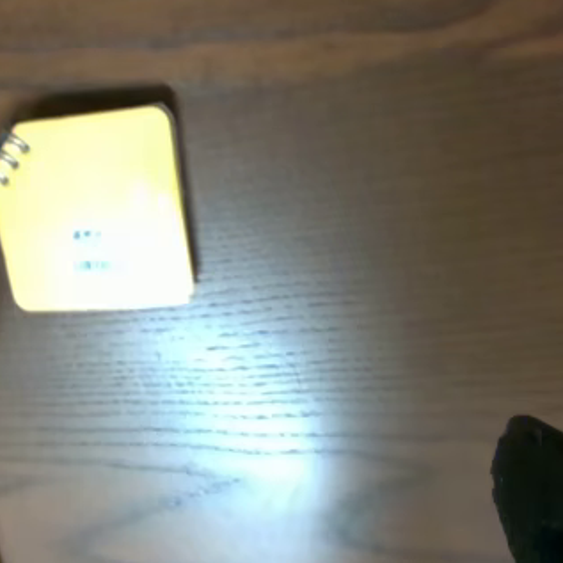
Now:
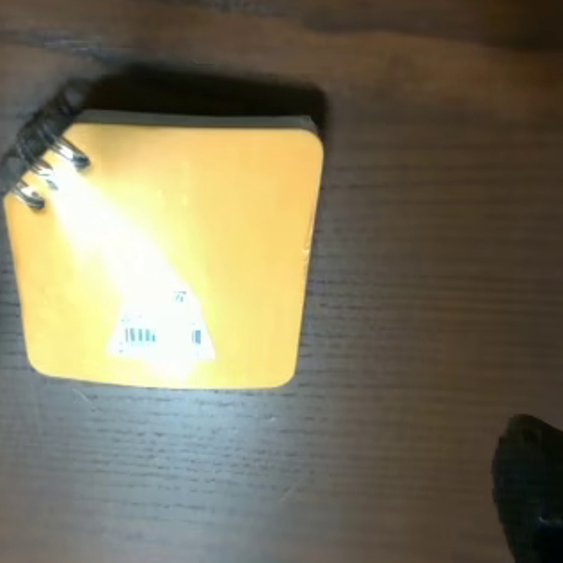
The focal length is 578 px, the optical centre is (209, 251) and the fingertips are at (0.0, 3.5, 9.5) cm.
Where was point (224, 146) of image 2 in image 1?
[107, 125]
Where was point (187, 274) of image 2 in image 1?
[105, 216]
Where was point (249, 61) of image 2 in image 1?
[123, 76]
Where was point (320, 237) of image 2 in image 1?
[193, 186]
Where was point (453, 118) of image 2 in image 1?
[254, 89]
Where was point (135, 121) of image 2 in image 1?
[54, 117]
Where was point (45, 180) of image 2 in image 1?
[6, 163]
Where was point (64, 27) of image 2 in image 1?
[15, 75]
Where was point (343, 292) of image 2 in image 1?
[220, 226]
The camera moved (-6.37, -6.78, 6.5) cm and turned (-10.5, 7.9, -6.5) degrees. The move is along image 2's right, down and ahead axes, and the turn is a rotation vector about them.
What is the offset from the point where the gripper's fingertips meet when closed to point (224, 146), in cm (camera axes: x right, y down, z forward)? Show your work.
Same point in image 1: (107, 125)
Lens distortion: small
Corrected for the turn = (107, 125) rotated by (10.5, -7.9, 6.5) degrees = (36, -15)
Shift in x = 36 - 224 = -188 px
Pixels from centre = 36 - 209 = -173 px
Depth = (focal length * move right - pixels from centre * move ahead) / shift = (578 * (-6.37) - (-173) * 6.5) / (-188) = (-3681.86 - (-1124.5)) / (-188) = -2557.36 / (-188) = 13.6 cm
Right of the camera = (x - centre x) * depth / focal length = (224 - 209) * 13.6 / 578 = 0.4 cm
Down from the camera = (y - centre y) * depth / focal length = (146 - 251) * 13.6 / 578 = -2.5 cm
From the fingertips = (right, down, depth) - fingertips = (0.4, -2.5, 13.6) - (0.0, 3.5, 9.5) = (0.4, -6.0, 4.1) cm
Would the fingertips close on that exact spot? no
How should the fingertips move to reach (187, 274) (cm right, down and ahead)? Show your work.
Same point in image 1: (105, 216)
Lens distortion: small
Corrected for the turn = (105, 216) rotated by (10.5, -7.9, 6.5) degrees = (27, 87)
Shift in y = 87 - 274 = -187 px
Pixels from centre = 87 - 251 = -164 px
Depth = (focal length * move down - pixels from centre * move ahead) / shift = (578 * (-6.78) - (-164) * 6.5) / (-187) = (-3918.84 - (-1066)) / (-187) = -2852.84 / (-187) = 15.3 cm
Right of the camera = (x - centre x) * depth / focal length = (187 - 209) * 15.3 / 578 = -0.6 cm
Down from the camera = (y - centre y) * depth / focal length = (274 - 251) * 15.3 / 578 = 0.6 cm
From the fingertips = (right, down, depth) - fingertips = (-0.6, 0.6, 15.3) - (0.0, 3.5, 9.5) = (-0.6, -2.9, 5.8) cm
Would the fingertips close on that exact spot? no
